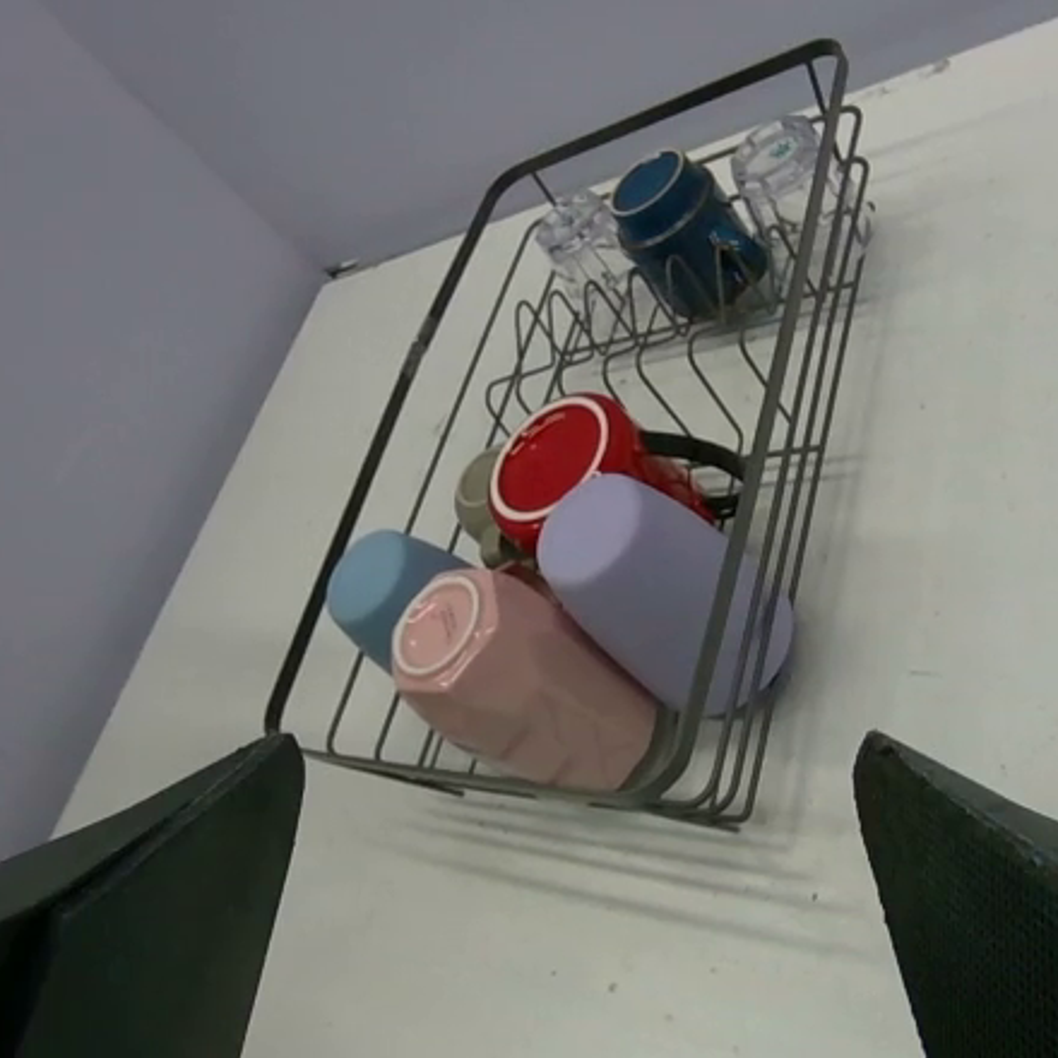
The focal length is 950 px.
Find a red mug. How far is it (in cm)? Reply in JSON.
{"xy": [575, 438], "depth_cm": 44.3}
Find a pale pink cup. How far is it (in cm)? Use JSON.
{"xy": [501, 674], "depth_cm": 38.1}
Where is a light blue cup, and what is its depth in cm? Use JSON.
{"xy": [383, 571], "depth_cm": 44.7}
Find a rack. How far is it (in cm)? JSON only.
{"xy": [746, 378], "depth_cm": 55.2}
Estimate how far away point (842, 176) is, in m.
0.495
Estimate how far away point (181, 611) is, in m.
0.844
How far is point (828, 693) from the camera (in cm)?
42.6
